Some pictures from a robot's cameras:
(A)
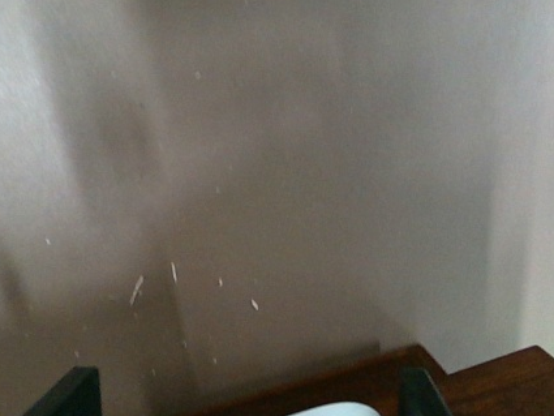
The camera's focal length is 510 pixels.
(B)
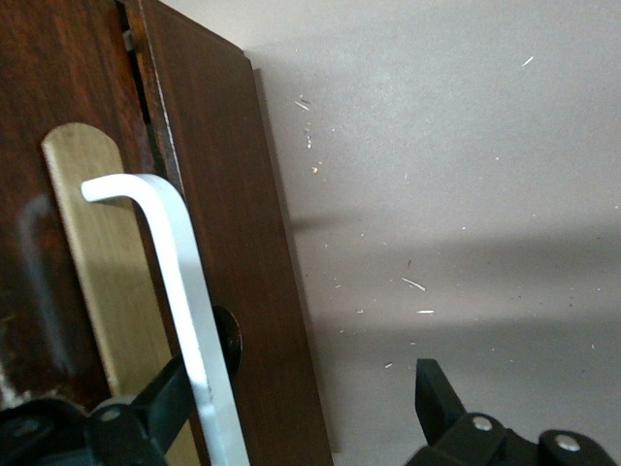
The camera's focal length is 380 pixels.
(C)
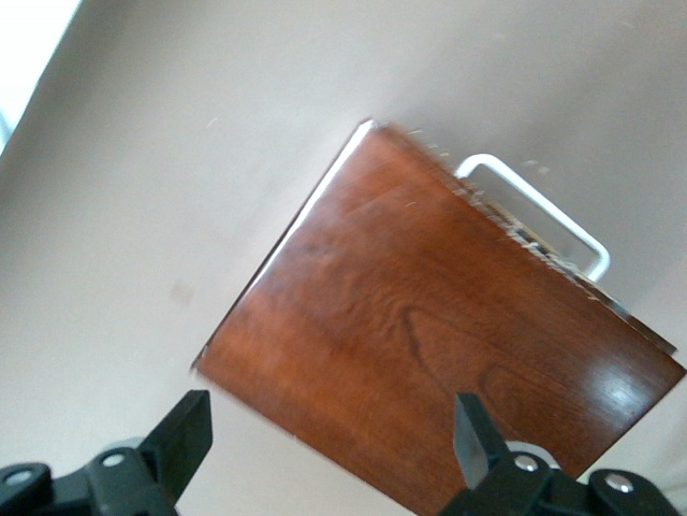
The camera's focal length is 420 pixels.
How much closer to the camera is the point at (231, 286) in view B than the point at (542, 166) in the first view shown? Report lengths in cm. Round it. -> 11 cm
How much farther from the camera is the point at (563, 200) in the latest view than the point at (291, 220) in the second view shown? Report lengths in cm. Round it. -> 24 cm
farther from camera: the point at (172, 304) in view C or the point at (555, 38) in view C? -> The point at (172, 304) in view C
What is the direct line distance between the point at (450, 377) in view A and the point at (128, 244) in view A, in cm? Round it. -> ~19 cm
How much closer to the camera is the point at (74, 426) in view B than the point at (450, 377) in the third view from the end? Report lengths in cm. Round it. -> 18 cm
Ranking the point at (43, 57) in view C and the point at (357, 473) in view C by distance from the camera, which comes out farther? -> The point at (43, 57) in view C
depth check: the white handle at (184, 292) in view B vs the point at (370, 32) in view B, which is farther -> The point at (370, 32) in view B
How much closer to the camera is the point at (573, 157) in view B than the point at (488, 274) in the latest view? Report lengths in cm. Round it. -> 12 cm
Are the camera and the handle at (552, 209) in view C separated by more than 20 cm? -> Yes
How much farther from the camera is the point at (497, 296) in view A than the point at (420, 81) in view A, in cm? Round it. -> ~7 cm
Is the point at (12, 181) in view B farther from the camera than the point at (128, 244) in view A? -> No
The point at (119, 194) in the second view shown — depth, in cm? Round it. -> ~13 cm
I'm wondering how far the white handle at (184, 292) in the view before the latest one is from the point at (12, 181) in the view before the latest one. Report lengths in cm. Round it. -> ~6 cm
